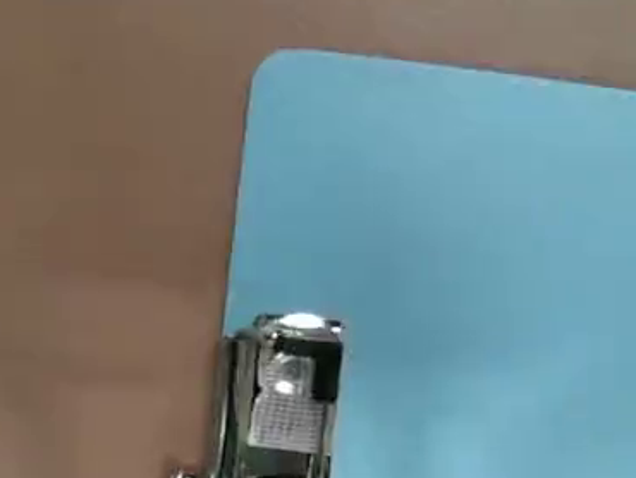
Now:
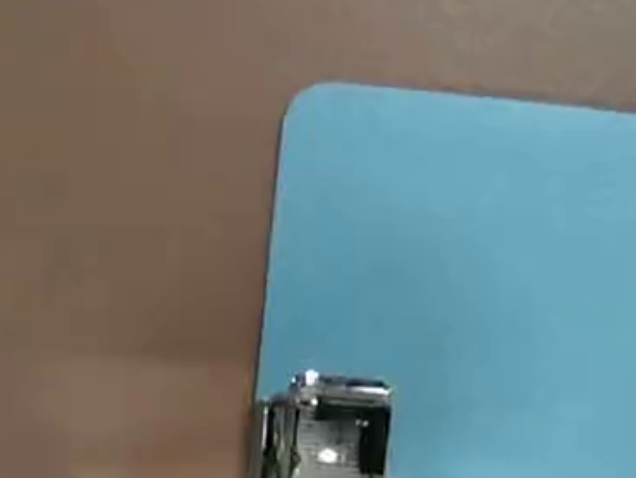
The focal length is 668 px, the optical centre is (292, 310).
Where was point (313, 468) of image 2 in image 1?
[272, 399]
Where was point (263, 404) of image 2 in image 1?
[228, 340]
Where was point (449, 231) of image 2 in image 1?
[402, 185]
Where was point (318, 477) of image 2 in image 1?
[277, 406]
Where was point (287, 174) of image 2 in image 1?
[255, 129]
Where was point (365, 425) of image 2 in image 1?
[320, 359]
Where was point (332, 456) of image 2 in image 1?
[289, 388]
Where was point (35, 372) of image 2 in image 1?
[20, 304]
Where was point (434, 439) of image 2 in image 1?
[384, 376]
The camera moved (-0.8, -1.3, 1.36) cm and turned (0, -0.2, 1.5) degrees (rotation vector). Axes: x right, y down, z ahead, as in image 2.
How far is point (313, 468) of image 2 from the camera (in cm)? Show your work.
Match in image 1: (272, 399)
Lens distortion: small
Corrected for the turn = (272, 399) rotated by (0, 0.2, -1.5) degrees = (277, 399)
Shift in y = 399 - 468 = -69 px
Pixels from centre = 399 - 310 = 89 px
Depth = (focal length * move down - pixels from centre * move ahead) / shift = (668 * (-1.3) - 89 * 1.36) / (-69) = (-868.4 - 121.04) / (-69) = -989.44 / (-69) = 14.3 cm
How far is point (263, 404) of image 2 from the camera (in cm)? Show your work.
Match in image 1: (228, 340)
Lens distortion: small
Corrected for the turn = (228, 340) rotated by (0, 0.2, -1.5) degrees = (231, 342)
Shift in y = 342 - 404 = -62 px
Pixels from centre = 342 - 310 = 32 px
Depth = (focal length * move down - pixels from centre * move ahead) / shift = (668 * (-1.3) - 32 * 1.36) / (-62) = (-868.4 - 43.52) / (-62) = -911.92 / (-62) = 14.7 cm
